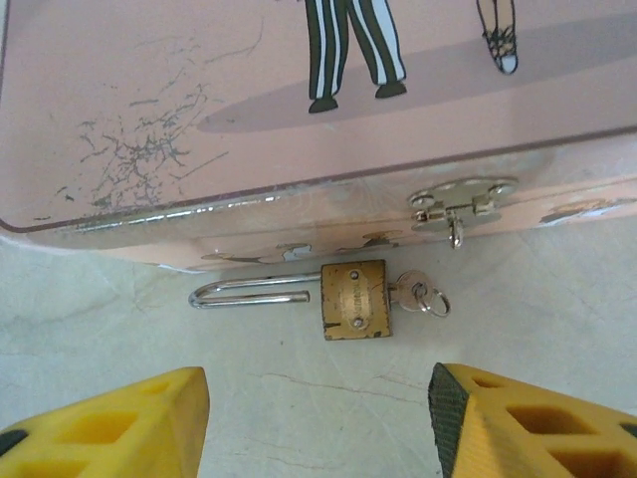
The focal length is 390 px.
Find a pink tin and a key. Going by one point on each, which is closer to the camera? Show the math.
Pink tin: at (198, 110), depth ≈ 9.4 cm
Key: at (407, 288), depth ≈ 15.7 cm
Compare the depths: 9.4 < 15.7
Closer to the camera: pink tin
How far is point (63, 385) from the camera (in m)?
0.186
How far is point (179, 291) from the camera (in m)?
0.181
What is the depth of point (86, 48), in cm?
10.6
